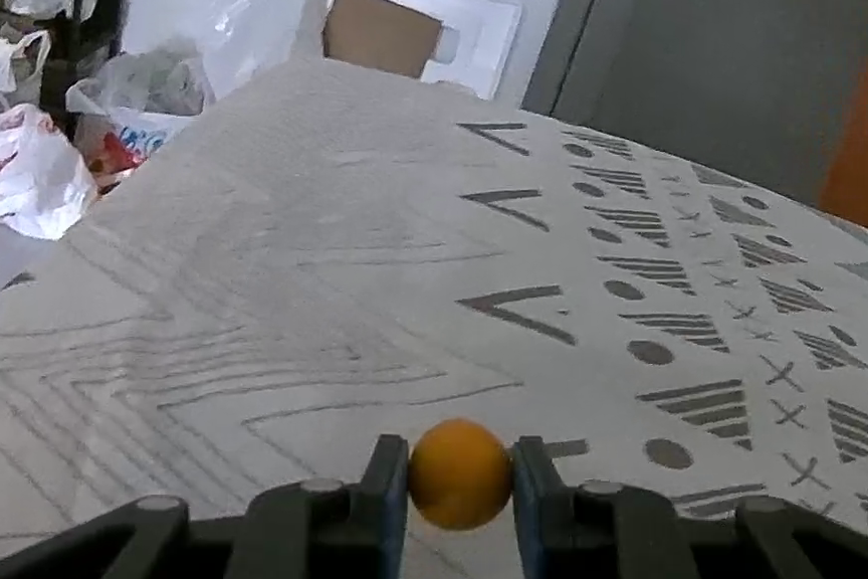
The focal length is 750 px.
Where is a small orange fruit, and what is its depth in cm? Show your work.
Location: (458, 460)
Endpoints: (460, 419), (460, 530)
Size in the image = 530 - 419 = 111 px
Real size ~ 2.2 cm
Depth = focal length * real size / size in the image = 750 * 2.2 / 111 = 14.9 cm
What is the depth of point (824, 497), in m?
0.252
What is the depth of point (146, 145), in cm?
143.1
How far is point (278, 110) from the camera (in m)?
0.381
